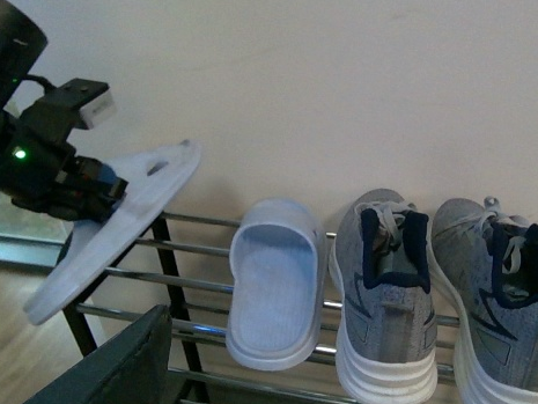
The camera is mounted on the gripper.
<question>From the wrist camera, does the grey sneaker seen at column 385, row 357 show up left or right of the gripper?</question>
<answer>right</answer>
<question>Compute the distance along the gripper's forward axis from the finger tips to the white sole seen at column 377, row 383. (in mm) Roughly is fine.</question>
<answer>157</answer>
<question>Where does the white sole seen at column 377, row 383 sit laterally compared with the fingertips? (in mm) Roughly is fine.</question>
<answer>30 to the right</answer>
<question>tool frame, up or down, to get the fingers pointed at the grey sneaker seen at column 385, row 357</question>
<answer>down</answer>
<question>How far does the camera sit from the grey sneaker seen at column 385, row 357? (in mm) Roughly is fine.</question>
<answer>338</answer>
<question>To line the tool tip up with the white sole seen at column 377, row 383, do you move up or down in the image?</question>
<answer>down</answer>
